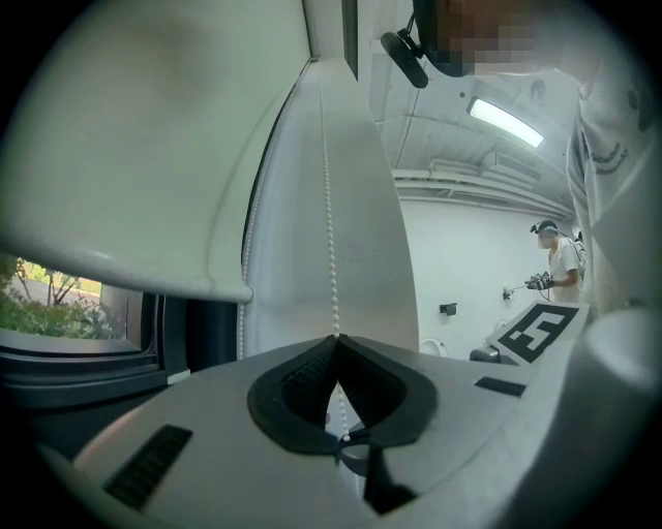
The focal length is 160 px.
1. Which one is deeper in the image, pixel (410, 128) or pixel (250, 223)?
pixel (410, 128)
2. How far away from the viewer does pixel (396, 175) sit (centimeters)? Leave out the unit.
148.0
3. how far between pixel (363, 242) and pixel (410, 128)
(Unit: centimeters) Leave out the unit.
190.7
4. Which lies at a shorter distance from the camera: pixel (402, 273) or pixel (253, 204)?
pixel (402, 273)
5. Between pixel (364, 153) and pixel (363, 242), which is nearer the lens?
pixel (363, 242)
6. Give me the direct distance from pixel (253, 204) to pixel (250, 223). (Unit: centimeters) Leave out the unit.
3.6
